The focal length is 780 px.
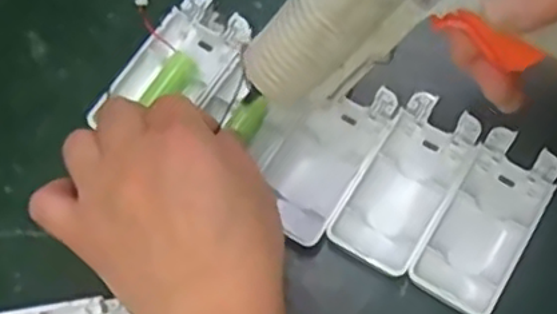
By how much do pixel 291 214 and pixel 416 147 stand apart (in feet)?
0.251

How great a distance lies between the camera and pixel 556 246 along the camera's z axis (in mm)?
391

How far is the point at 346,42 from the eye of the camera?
34.6cm

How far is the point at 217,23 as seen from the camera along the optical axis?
17.77 inches

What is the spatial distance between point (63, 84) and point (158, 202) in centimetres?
14.7

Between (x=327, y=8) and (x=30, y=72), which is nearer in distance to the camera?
(x=327, y=8)

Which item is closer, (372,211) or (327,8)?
(327,8)

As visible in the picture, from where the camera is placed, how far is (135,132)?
1.141 feet

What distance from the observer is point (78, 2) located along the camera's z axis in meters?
0.462

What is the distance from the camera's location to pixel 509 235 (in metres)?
0.385

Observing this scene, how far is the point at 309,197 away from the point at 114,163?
0.355ft

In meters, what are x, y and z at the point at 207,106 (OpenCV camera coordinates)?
(-0.038, -0.027, 0.421)

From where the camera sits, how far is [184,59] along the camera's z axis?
16.69 inches

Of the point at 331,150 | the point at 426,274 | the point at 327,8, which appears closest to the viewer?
the point at 327,8

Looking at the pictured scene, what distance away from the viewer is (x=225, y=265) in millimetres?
312

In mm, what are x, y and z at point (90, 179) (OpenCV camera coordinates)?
(-82, 10, 348)

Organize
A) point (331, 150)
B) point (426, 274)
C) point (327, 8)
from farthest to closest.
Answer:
1. point (331, 150)
2. point (426, 274)
3. point (327, 8)

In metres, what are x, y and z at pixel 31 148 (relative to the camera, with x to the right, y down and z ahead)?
(-0.132, -0.004, 0.431)

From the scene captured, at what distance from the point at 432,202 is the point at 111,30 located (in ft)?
0.670

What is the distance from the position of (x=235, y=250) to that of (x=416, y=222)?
121mm

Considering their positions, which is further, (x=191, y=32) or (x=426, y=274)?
(x=191, y=32)

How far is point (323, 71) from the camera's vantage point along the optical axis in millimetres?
362

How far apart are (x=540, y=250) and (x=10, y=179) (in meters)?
0.280
